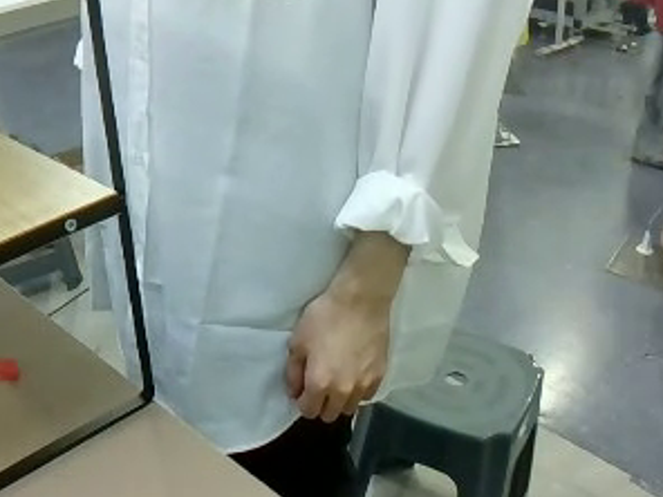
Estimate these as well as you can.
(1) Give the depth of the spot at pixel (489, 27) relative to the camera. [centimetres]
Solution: 53.1 cm
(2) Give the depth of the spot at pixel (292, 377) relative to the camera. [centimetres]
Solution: 64.8 cm
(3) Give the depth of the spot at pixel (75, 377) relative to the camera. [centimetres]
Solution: 56.9 cm
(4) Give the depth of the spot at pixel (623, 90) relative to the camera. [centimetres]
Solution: 378.1 cm
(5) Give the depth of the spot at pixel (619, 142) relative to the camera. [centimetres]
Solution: 319.5 cm
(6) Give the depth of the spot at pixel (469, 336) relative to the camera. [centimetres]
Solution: 136.1 cm
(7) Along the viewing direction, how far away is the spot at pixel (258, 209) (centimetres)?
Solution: 61.8 cm
